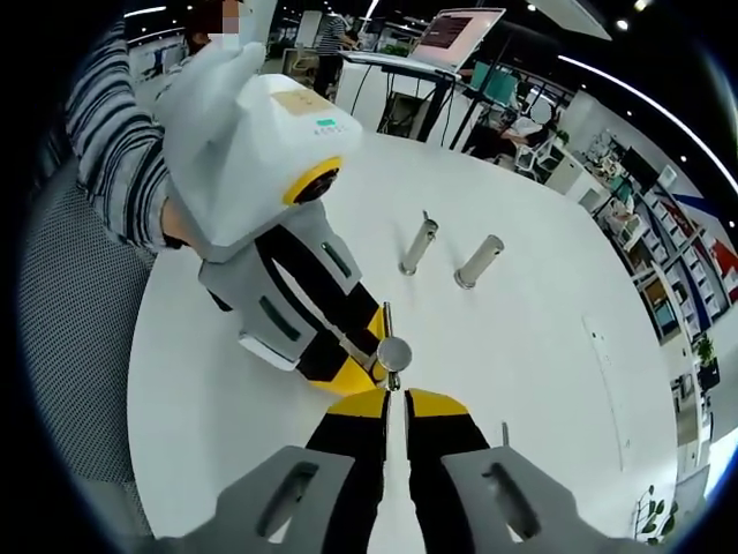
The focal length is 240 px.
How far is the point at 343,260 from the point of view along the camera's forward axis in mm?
148

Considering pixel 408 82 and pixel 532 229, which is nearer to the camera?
pixel 532 229

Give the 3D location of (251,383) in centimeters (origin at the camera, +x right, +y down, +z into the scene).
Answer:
(-9.5, 7.3, 14.5)

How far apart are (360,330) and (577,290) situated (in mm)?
401

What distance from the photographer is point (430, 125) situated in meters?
0.658

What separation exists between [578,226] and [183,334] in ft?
2.777

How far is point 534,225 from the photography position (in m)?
0.405

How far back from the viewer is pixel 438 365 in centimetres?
19.5

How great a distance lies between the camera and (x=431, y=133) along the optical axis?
1.690 m

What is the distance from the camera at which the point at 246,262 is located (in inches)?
3.86

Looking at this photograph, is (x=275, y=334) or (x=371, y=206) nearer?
(x=275, y=334)

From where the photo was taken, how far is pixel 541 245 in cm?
36.8

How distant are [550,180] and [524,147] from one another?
121.1cm

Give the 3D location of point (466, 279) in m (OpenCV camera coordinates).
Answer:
(0.088, -0.002, 0.249)

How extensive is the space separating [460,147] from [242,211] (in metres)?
2.235

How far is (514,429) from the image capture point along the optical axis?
0.565 ft

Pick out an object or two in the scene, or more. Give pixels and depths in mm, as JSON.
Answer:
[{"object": "upright metal pin", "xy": [393, 352], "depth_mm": 124}, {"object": "loose cotter pin", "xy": [504, 436], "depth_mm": 166}]

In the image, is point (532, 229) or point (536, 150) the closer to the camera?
point (532, 229)
